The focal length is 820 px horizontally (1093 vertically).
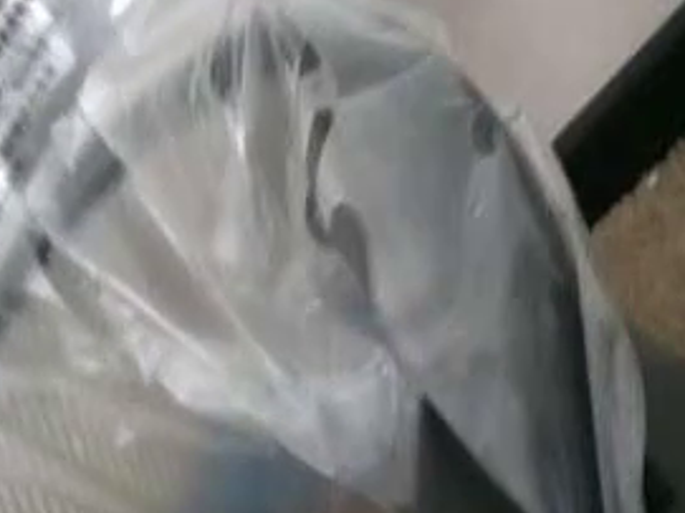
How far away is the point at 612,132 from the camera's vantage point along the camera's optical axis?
0.407 m

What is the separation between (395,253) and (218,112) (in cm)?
5.3

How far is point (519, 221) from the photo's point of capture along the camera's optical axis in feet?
0.382

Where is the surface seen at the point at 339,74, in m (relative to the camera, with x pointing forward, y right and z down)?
(0.135, 0.000, -0.022)

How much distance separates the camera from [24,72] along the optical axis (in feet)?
0.981

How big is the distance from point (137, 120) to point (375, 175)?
0.206 ft

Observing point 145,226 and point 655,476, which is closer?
point 655,476

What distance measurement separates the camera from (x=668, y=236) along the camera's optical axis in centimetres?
40.1

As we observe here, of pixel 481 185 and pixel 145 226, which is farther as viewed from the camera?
pixel 145 226

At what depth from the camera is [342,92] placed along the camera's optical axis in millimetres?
134

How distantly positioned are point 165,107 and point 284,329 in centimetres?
3.9

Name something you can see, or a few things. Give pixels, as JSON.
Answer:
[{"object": "garbage bag", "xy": [291, 261]}]

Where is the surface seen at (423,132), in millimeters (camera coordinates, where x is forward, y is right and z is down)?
(126, 13, -14)

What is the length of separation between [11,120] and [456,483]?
0.802 feet

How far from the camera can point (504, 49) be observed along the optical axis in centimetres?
38.1

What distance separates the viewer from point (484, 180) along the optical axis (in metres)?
0.121

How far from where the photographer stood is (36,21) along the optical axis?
29.5 centimetres
